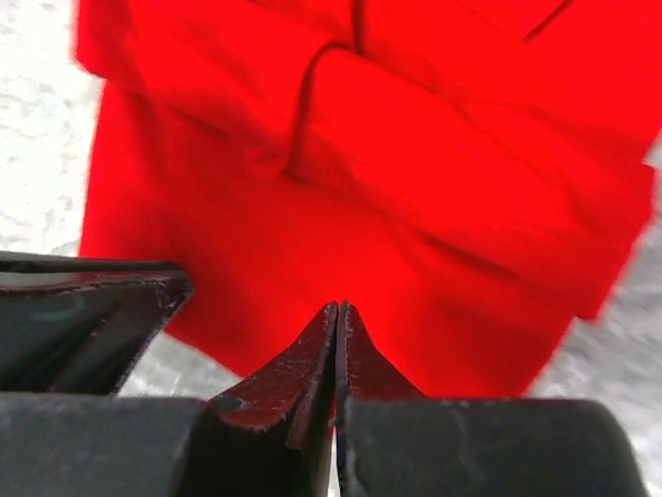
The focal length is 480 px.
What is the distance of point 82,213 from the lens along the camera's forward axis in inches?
9.92

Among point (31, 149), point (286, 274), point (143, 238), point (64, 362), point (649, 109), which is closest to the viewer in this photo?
point (649, 109)

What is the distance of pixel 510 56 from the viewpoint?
15.0cm

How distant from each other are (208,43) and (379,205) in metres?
0.083

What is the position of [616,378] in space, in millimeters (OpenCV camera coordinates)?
(105, 48, 170)

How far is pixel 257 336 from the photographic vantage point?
205 mm

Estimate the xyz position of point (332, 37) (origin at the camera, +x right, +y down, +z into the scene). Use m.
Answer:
(0.001, -0.069, 0.158)

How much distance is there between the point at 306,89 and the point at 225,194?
6.1 centimetres

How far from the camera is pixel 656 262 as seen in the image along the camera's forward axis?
0.155m

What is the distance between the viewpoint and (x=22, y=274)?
0.158 meters

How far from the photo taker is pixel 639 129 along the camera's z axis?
143mm

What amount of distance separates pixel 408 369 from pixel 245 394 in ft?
0.383

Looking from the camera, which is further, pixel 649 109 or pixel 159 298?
pixel 159 298

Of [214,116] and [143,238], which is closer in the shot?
[214,116]

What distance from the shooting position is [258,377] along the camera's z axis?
90 mm

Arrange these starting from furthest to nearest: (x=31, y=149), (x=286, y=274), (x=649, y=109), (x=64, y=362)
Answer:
(x=31, y=149), (x=286, y=274), (x=64, y=362), (x=649, y=109)

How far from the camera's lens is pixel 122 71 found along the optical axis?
19.0 cm

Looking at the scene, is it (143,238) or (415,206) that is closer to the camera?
(415,206)

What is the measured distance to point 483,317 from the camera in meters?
0.168

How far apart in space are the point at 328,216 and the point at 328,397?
0.319 ft

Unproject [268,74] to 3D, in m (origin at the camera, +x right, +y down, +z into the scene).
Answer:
(-0.021, -0.058, 0.162)

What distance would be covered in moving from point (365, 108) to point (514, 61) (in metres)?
0.049
